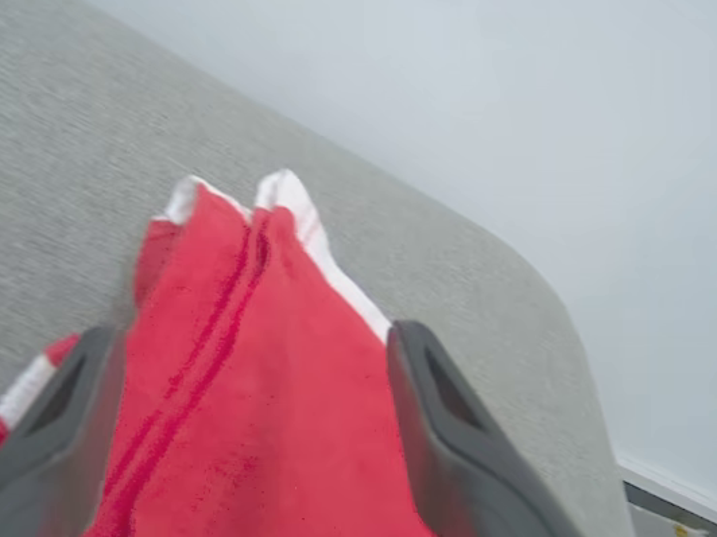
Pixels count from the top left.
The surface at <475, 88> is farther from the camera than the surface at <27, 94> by eleven inches.
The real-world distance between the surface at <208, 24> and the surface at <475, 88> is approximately eight inches.
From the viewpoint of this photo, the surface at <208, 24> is eighteen inches away.
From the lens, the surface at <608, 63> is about nineteen inches away.
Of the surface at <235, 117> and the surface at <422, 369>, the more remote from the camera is the surface at <235, 117>.
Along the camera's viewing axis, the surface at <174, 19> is eighteen inches out.
